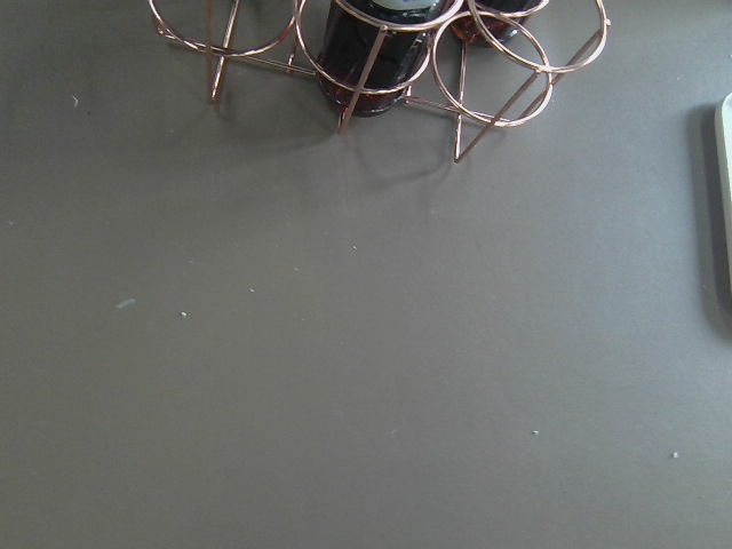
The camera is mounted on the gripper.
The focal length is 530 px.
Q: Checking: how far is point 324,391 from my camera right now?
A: 33.4 cm
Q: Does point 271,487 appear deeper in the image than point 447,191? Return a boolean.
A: False
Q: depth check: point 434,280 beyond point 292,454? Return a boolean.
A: True
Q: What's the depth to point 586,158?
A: 42.7 cm
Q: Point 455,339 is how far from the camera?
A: 36.4 cm
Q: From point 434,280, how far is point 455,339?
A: 4.3 cm
